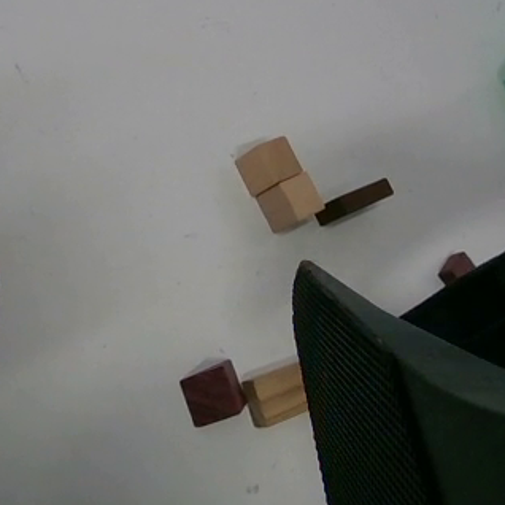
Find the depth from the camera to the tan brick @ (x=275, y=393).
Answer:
39 centimeters, roughly.
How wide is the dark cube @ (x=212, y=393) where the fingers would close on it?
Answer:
It measures about 3 centimeters.
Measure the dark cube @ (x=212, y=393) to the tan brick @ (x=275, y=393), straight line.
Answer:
Best guess: 4 centimeters.
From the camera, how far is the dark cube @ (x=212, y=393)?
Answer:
Looks like 37 centimeters.
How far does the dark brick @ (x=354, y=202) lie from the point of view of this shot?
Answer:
About 46 centimeters from the camera.
